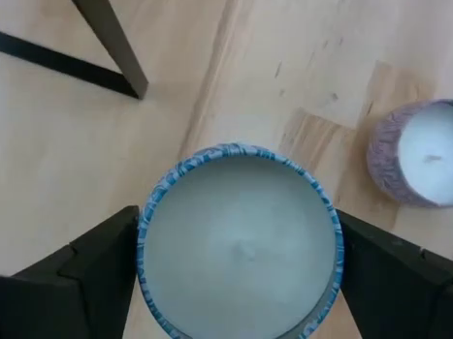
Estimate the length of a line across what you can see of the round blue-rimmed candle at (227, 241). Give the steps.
Real size: about 5.6 cm
Edges: (137, 241), (342, 241)
Size in the image = 342 - 137 = 205 px
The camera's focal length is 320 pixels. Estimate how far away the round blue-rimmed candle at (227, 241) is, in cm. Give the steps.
Distance = focal length * real size / size in the image = 320 * 5.6 / 205 = 8.7 cm
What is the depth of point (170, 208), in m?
0.084
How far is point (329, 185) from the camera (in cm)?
19.2
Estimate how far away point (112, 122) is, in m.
0.182
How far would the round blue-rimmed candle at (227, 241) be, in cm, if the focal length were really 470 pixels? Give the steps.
Distance = focal length * real size / size in the image = 470 * 5.6 / 205 = 12.8 cm
